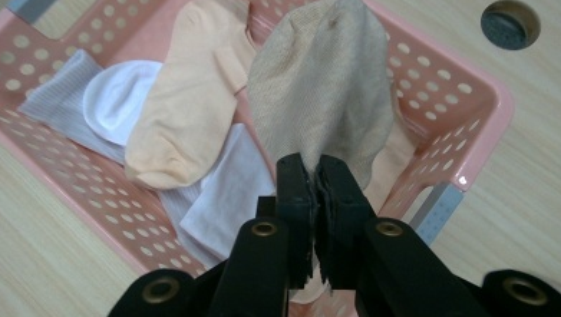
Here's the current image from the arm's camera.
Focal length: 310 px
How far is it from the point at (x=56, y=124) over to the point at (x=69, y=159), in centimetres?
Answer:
4.8 centimetres
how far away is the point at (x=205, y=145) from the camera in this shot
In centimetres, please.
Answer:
23.6 centimetres
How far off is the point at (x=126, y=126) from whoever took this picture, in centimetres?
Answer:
25.9 centimetres
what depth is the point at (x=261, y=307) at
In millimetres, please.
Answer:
51 millimetres
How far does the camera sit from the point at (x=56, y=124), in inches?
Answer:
9.8 inches
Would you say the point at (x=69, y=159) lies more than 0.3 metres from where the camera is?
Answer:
no
